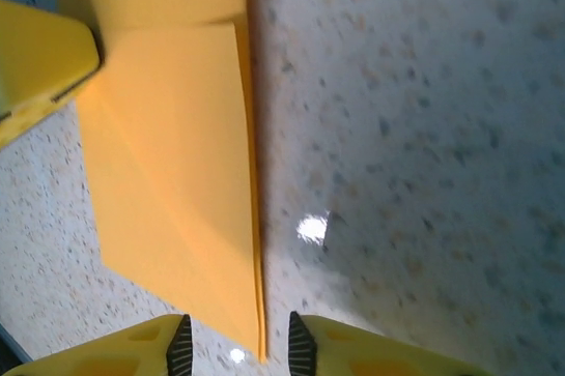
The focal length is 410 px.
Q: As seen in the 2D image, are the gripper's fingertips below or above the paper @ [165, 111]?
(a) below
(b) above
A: a
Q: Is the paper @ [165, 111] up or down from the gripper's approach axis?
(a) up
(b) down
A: a
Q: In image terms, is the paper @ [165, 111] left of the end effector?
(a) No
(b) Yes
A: b
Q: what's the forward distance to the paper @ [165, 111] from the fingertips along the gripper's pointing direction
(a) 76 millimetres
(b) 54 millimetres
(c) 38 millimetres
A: b
